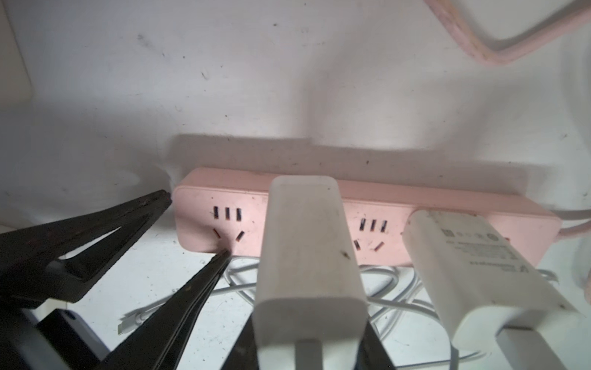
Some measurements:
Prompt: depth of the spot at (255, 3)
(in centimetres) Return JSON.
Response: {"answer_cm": 11.6}

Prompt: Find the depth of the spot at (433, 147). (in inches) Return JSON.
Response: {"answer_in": 5.7}

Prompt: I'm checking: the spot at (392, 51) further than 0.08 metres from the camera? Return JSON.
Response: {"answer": true}

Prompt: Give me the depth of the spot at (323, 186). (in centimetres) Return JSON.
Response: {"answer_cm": 10.1}

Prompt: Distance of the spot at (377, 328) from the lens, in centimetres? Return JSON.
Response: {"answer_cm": 22.7}

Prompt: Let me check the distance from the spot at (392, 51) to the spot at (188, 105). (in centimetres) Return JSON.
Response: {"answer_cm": 11.1}

